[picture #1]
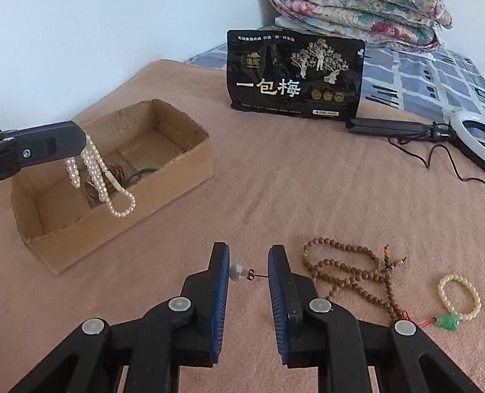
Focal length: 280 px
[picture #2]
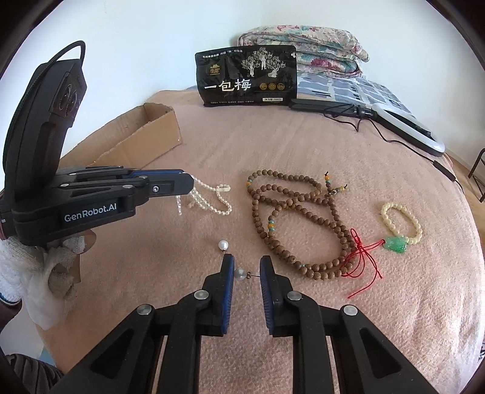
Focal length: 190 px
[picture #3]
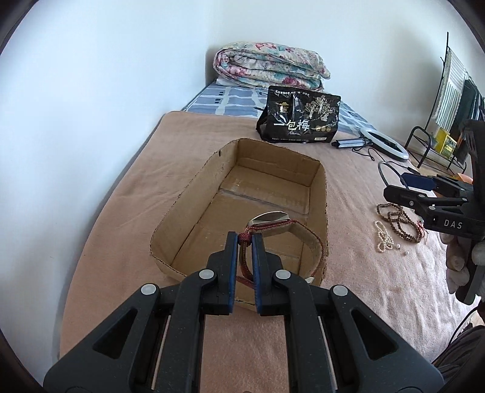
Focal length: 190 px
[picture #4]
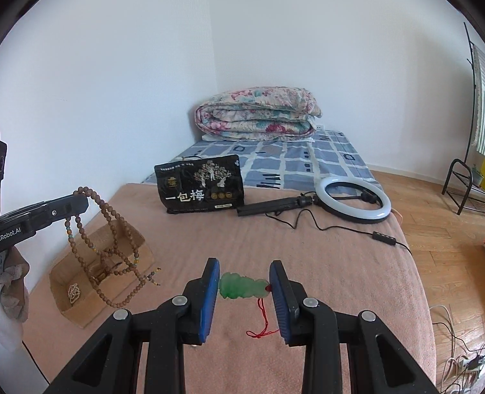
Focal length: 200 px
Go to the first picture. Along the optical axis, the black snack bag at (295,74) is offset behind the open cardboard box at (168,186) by 11.9 cm.
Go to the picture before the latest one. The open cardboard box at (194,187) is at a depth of 24.5 cm.
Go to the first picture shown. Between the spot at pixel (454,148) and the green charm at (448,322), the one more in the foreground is the green charm at (448,322).
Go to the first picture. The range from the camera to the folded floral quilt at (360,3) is 83.2 cm.
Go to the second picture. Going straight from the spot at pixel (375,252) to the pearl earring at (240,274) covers 13.3 cm.
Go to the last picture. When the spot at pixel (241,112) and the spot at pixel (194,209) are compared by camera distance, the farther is the spot at pixel (241,112).
